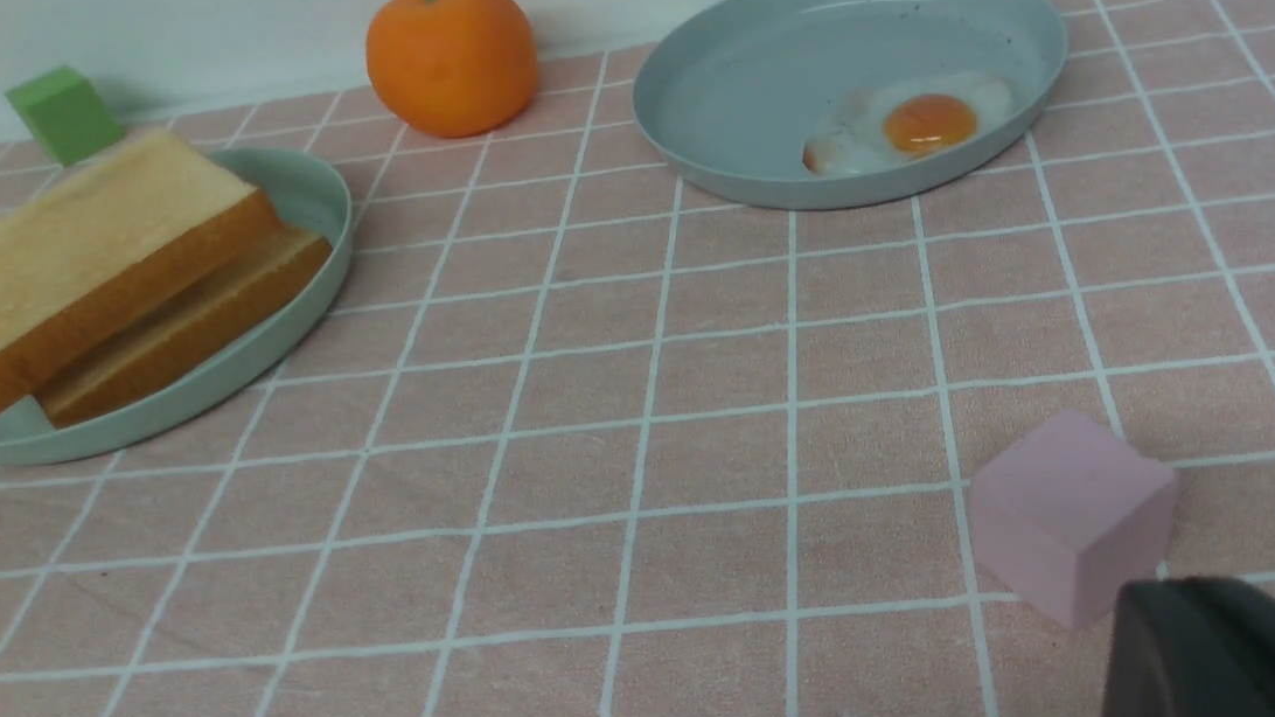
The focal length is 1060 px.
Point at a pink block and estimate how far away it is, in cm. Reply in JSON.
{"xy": [1072, 498], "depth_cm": 25.0}
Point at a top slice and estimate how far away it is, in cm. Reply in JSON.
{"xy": [153, 214], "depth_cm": 39.8}
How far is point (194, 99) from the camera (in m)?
0.587
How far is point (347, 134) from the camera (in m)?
0.526
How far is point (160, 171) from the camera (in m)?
0.424
